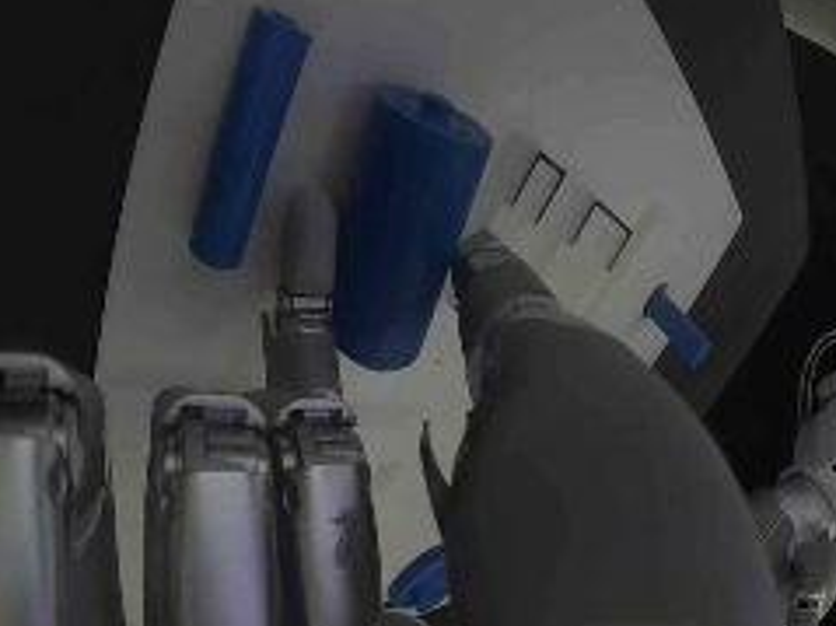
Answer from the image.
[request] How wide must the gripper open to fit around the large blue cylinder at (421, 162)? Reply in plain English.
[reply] About 30 mm across.
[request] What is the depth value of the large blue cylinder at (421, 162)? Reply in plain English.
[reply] That's 109 mm.
